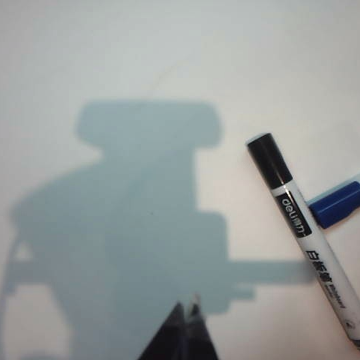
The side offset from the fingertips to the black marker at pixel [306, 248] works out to 0.059 m right.
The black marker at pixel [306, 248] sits 0.198 m from the camera.
